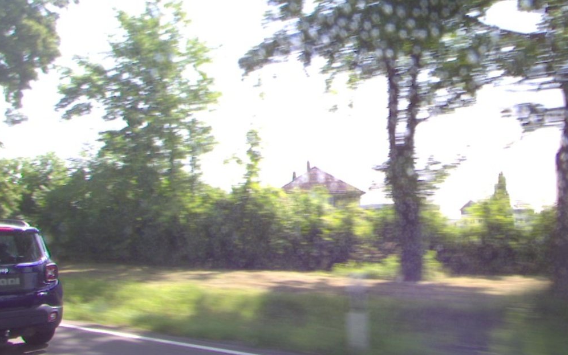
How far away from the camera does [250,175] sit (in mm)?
20779

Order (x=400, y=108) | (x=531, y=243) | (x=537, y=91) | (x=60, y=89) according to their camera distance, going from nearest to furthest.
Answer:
(x=537, y=91)
(x=400, y=108)
(x=531, y=243)
(x=60, y=89)

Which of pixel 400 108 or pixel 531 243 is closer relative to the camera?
pixel 400 108

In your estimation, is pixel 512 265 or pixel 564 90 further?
pixel 512 265

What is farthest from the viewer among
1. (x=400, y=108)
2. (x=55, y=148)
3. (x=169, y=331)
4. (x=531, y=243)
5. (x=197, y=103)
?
(x=55, y=148)

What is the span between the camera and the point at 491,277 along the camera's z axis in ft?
57.3

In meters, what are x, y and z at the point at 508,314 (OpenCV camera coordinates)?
(3.43, 2.01, 8.05)

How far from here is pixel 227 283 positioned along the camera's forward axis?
13818 millimetres

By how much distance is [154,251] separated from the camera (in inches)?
893

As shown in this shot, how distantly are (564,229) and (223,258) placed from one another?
15303 mm

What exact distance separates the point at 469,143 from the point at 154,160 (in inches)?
508

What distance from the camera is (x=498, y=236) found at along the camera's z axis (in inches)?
759

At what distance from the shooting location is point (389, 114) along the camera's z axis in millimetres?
16426

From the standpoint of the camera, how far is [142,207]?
1985 centimetres

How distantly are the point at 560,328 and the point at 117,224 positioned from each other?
62.6 feet

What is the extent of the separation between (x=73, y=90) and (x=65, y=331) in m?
15.6

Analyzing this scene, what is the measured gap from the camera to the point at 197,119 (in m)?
20.4

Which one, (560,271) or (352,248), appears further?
(352,248)

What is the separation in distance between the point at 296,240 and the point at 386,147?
22.8 feet

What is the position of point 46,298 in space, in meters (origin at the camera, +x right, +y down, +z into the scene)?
(-2.73, 1.39, 7.05)

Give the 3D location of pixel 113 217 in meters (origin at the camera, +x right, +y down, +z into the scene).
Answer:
(-6.50, 1.58, 23.27)

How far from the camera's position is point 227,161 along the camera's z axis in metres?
20.2

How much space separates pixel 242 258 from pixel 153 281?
6.37 m
